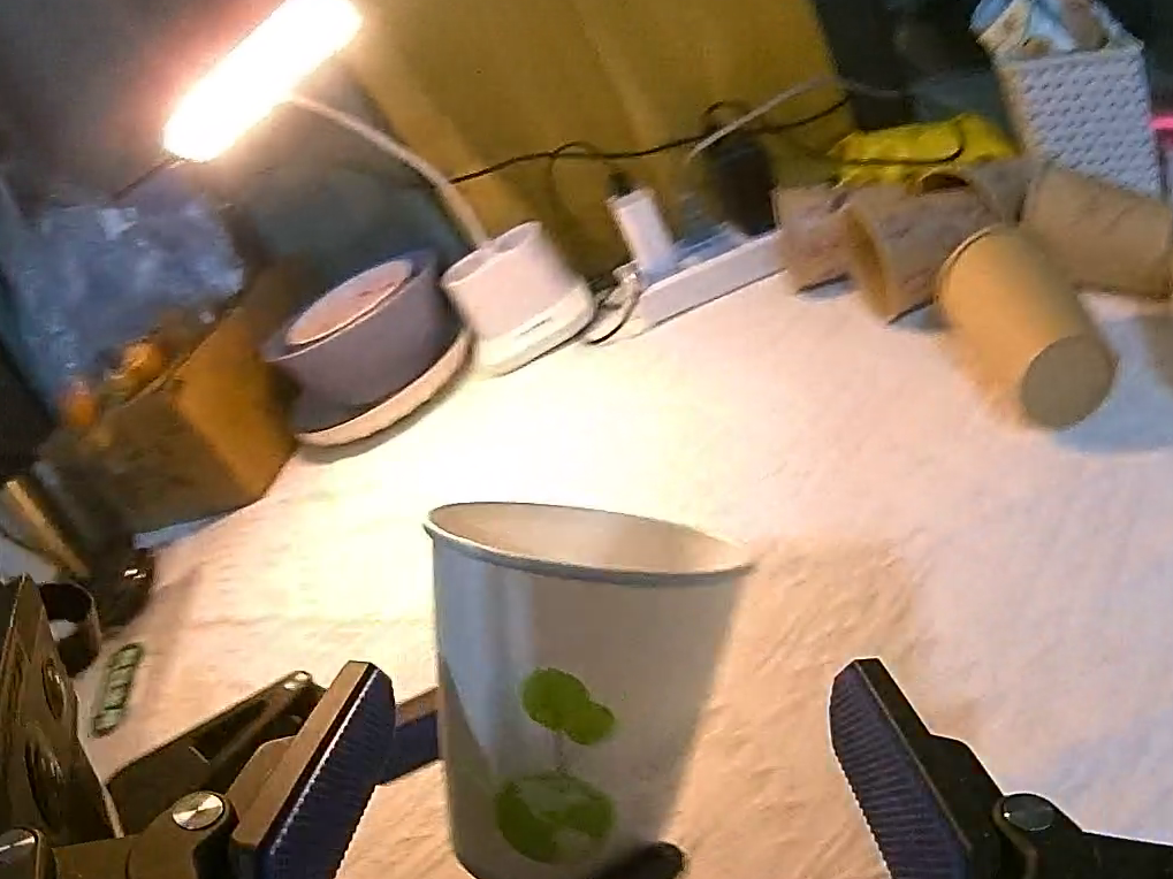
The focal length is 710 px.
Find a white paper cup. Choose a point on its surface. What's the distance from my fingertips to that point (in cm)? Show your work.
Where the fingertips would meet: pixel (619, 672), depth ≈ 12.9 cm
White paper cup: pixel (579, 626), depth ≈ 12.1 cm
Forward = object depth - fingertip depth = 12.1 - 12.9 = -0.8 cm
Right of the fingertips ≈ -0.7 cm
Down from the fingertips ≈ -1.1 cm
Total distance = √(forward² + right² + down²) = √((-0.8)² + (-0.7)² + (-1.1)²) = 1.5 cm
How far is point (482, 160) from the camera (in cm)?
51.2
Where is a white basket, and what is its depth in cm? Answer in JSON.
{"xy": [1079, 112], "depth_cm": 33.4}
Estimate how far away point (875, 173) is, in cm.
42.7
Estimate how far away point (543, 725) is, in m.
0.13
